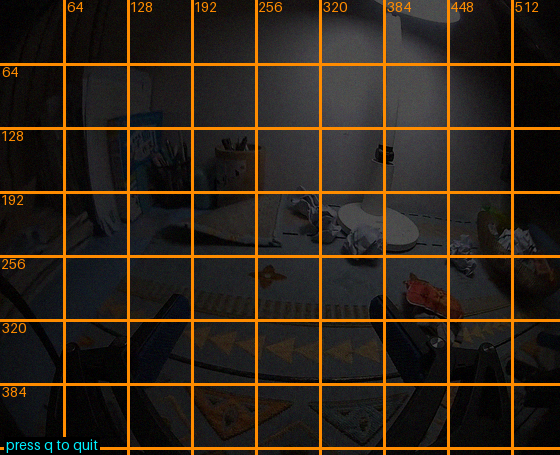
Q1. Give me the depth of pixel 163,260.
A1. Close to 26.5 cm.

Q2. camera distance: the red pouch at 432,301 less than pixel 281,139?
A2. Yes

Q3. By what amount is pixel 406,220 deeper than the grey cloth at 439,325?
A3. Estimated 20.2 cm.

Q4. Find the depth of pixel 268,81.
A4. I'd say 34.5 cm.

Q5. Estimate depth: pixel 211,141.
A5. Around 41.4 cm.

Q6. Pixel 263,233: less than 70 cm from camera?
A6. Yes

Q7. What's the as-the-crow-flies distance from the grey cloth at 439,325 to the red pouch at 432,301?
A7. They're about 2.8 cm apart.

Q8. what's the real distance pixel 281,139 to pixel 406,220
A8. The distance is about 29.3 cm.

